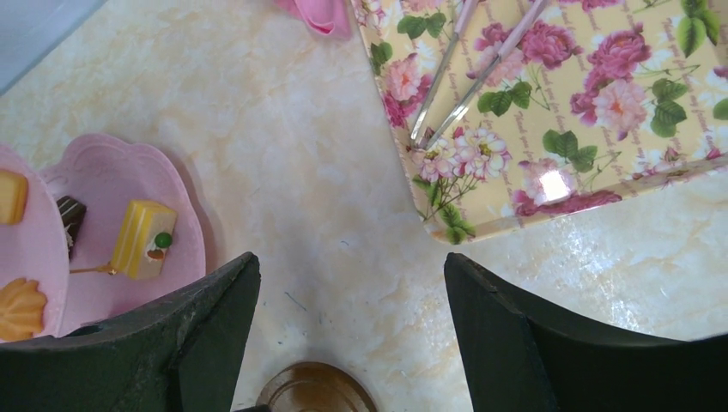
> If this photo were printed mirror-reversed across a two-page spread, which page would the yellow cake block near x=140, y=251 be on, right or left?
right
> Suppose the photo is turned upside down. Does the yellow snack near x=14, y=182 end up nearer the top than the yellow cake block near x=140, y=251?
no
> In a mirror-image copy of this picture, where would the yellow cake block near x=140, y=251 be relative to the yellow snack near x=14, y=182: left or right?
left
> Reading the picture as a north-up map, is the yellow snack near x=14, y=182 further south than the brown snack near x=23, y=300?
no
